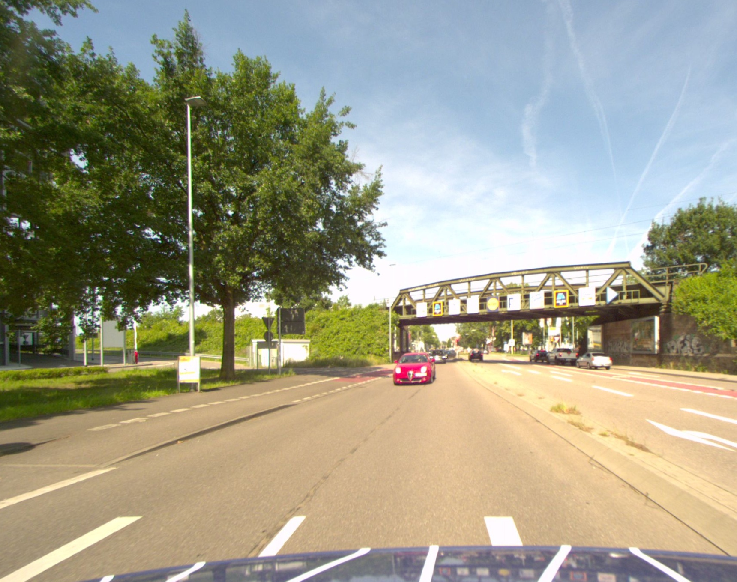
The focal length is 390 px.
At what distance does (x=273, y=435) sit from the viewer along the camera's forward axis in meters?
8.12

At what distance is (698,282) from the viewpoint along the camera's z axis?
2388cm

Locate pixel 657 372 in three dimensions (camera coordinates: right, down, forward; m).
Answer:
(18.95, 5.14, 22.34)

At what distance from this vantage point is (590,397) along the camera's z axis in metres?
11.1

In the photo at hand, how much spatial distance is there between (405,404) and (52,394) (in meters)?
14.3

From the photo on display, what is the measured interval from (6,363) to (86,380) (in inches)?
998

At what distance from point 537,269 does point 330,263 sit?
2036cm

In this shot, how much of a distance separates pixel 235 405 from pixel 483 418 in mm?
7682

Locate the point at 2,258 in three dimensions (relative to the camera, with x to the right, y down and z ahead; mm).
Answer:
(-10988, -812, 14443)

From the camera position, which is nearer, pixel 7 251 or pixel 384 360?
pixel 7 251

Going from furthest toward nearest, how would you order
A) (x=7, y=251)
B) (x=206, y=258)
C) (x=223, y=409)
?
1. (x=206, y=258)
2. (x=7, y=251)
3. (x=223, y=409)

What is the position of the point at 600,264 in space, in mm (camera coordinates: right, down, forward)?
(19154, -2274, 29972)

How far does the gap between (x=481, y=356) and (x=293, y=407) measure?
138 ft

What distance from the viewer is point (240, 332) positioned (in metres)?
60.1

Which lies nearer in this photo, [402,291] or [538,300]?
[538,300]

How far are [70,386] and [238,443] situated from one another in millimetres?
16918

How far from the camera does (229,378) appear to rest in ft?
66.3

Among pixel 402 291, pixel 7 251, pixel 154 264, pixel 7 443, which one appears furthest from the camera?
pixel 402 291

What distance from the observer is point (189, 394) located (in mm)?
14551

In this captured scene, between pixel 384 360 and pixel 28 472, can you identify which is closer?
pixel 28 472

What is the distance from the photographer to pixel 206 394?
14644 mm

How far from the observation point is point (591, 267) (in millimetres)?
30536

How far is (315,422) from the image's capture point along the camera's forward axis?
923 centimetres
